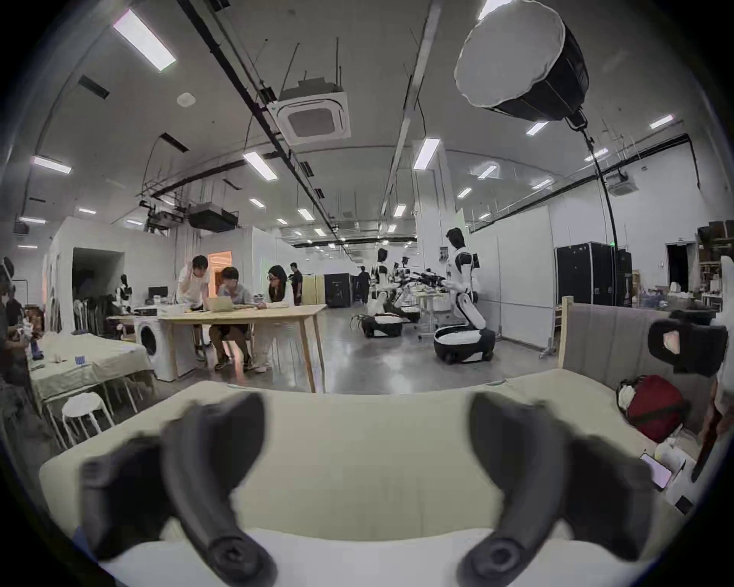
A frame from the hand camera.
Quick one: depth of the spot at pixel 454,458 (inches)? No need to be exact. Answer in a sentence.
The spot at pixel 454,458 appears at a camera distance of 18 inches.
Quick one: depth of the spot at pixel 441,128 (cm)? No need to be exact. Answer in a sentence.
The z-distance from the camera to the spot at pixel 441,128 is 450 centimetres.
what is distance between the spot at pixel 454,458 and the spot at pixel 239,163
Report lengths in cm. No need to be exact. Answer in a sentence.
The real-world distance between the spot at pixel 454,458 and the spot at pixel 239,163 is approximately 546 centimetres.
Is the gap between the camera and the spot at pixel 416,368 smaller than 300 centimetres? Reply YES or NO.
YES.
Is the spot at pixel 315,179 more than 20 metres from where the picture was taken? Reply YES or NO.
NO.
